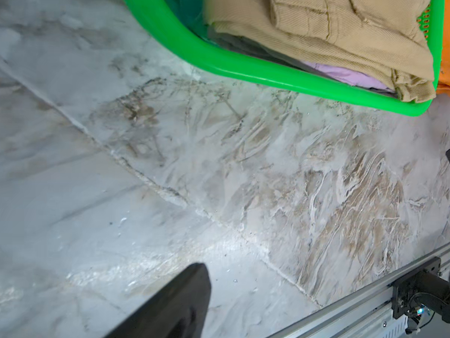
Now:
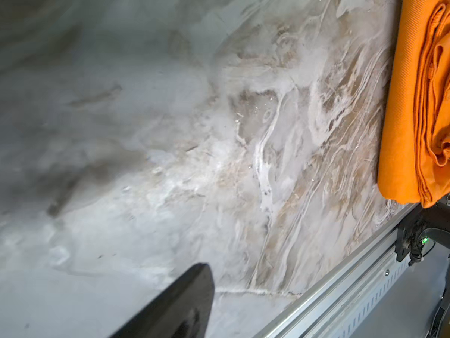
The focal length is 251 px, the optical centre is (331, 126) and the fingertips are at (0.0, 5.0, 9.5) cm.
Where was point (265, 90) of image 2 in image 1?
[318, 170]
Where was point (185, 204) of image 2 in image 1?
[280, 218]
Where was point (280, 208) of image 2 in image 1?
[317, 236]
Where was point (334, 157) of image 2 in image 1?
[348, 213]
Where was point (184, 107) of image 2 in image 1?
[289, 174]
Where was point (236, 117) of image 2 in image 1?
[305, 181]
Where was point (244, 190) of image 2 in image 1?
[303, 219]
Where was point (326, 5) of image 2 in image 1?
[347, 133]
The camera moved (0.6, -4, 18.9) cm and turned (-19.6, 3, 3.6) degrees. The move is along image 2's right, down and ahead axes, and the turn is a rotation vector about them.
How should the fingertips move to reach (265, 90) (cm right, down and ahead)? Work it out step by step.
Same point in image 1: (318, 170)
Lens distortion: small
Corrected for the turn = (318, 170) rotated by (19.6, -3, -3.6) degrees = (305, 84)
Shift in x = 305 - 265 = 40 px
Pixels from centre = 305 - 331 = -26 px
Depth = (focal length × move right - pixels from centre × move ahead) / shift = (251 × 0.6 - (-26) × 18.9) / 40 = (150.6 - (-491.4)) / 40 = 642 / 40 = 16.1 cm
Right of the camera ≈ -4.3 cm
Down from the camera ≈ -2.1 cm
Offset = (right, down, depth) - fingertips = (-4.3, -2.1, 16.1) - (0.0, 5.0, 9.5) = (-4.3, -7.1, 6.6) cm
Is that point where the fingertips would close? no
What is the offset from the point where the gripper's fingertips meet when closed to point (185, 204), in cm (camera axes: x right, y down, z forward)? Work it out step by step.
Same point in image 1: (280, 218)
Lens distortion: small
Corrected for the turn = (280, 218) rotated by (19.6, -3, -3.6) degrees = (273, 132)
Shift in x = 273 - 185 = 88 px
Pixels from centre = 273 - 331 = -58 px
Depth = (focal length × move right - pixels from centre × move ahead) / shift = (251 × 0.6 - (-58) × 18.9) / 88 = (150.6 - (-1096.2)) / 88 = 1246.8 / 88 = 14.2 cm
Right of the camera ≈ -8.3 cm
Down from the camera ≈ 4.1 cm
Offset = (right, down, depth) - fingertips = (-8.3, 4.1, 14.2) - (0.0, 5.0, 9.5) = (-8.3, -0.9, 4.7) cm
Is that point where the fingertips would close? no
